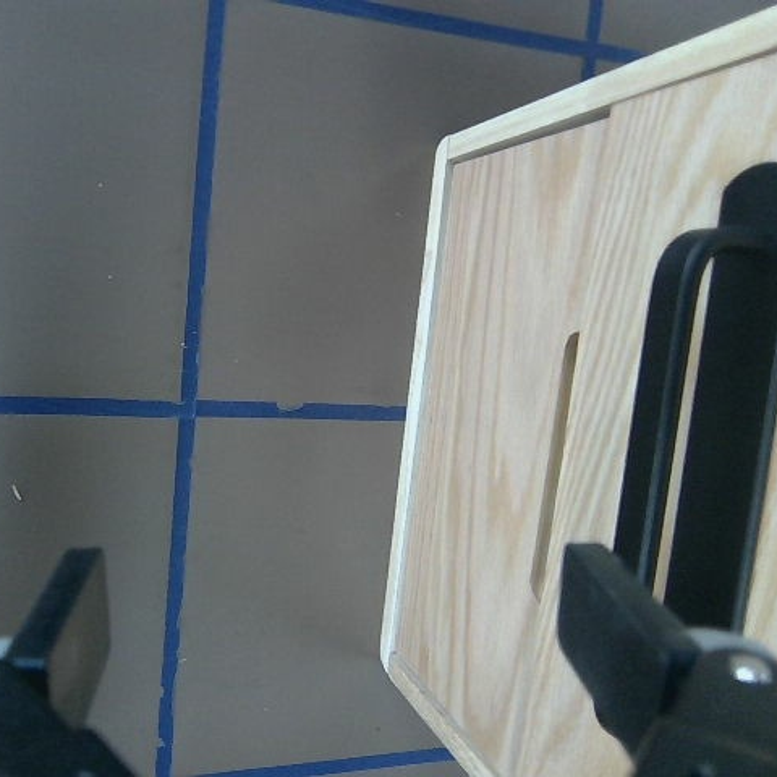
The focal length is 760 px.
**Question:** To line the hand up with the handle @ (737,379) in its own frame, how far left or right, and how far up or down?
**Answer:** right: 12.4 cm; up: 2.6 cm

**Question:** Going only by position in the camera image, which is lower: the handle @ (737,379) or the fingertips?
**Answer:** the fingertips

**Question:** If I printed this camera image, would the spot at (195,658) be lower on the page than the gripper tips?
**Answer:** yes

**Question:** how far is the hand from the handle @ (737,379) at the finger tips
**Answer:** 14.8 cm

